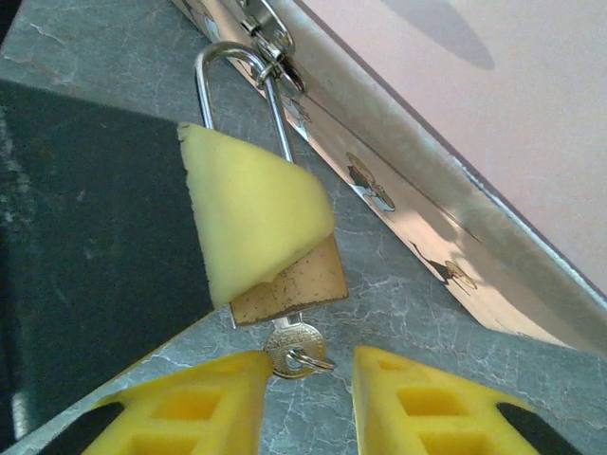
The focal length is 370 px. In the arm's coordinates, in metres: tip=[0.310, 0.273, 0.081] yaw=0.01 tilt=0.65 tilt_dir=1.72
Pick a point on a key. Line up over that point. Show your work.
Key: at (294, 347)
Where the gripper would land: (309, 363)
Error right in the image: about -0.004 m
Error up in the image: about 0.004 m
Image right, in the arm's axes = (cos(yaw), sin(yaw)) = (cos(0.01), sin(0.01)) = (1.000, 0.010)
Image up, in the arm's axes = (-sin(yaw), cos(yaw)) = (-0.010, 1.000)
Move = error right * image right + error up * image up = -0.004 * (1.000, 0.010) + 0.004 * (-0.010, 1.000) = (-0.004, 0.004) m
Goal = tip + move = (0.310, 0.273) + (-0.004, 0.004) = (0.306, 0.277) m
Distance to move = sqrt((-0.004)^2 + 0.004^2) = 0.006 m
Lined up before the move (within 0.02 m)? 0.006 < 0.02, so yes
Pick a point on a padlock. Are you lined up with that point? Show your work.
Padlock: at (302, 282)
Where the gripper would land: (309, 363)
Error right in the image: about -0.001 m
Error up in the image: about 0.020 m
Image right, in the arm's axes = (cos(yaw), sin(yaw)) = (cos(0.01), sin(0.01)) = (1.000, 0.010)
Image up, in the arm's axes = (-sin(yaw), cos(yaw)) = (-0.010, 1.000)
Move = error right * image right + error up * image up = -0.001 * (1.000, 0.010) + 0.020 * (-0.010, 1.000) = (-0.001, 0.020) m
Goal = tip + move = (0.310, 0.273) + (-0.001, 0.020) = (0.309, 0.293) m
Distance to move = sqrt((-0.001)^2 + 0.020^2) = 0.02002 m
Lined up (within 0.02 m)? 0.02002 >= 0.02, so no
